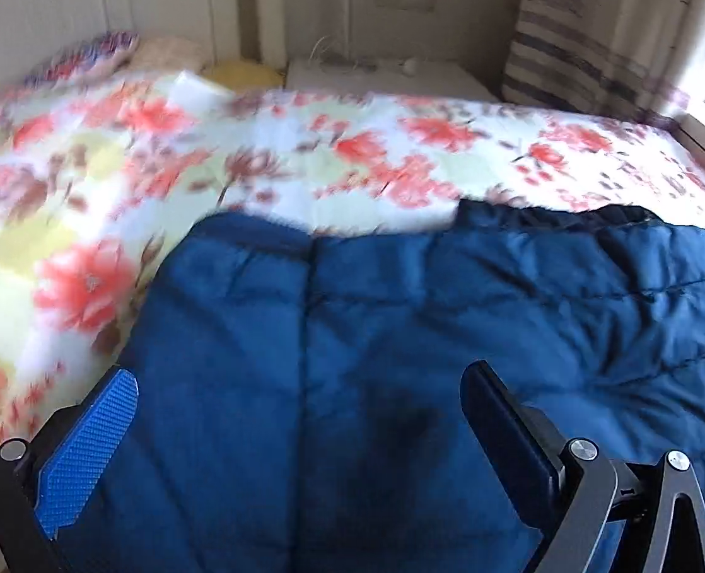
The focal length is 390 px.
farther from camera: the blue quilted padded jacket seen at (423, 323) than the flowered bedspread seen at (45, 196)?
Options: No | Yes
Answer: No
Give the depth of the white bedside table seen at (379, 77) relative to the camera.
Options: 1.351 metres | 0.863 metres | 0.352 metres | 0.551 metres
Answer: 0.863 metres
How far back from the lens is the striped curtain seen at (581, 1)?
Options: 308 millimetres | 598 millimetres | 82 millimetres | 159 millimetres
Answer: 598 millimetres
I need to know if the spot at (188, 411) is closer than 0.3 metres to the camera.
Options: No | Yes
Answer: Yes
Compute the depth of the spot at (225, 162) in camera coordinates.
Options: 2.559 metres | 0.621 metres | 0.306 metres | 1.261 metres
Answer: 0.306 metres
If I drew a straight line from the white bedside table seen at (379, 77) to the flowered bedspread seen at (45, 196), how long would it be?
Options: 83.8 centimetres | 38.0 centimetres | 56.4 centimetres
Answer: 83.8 centimetres
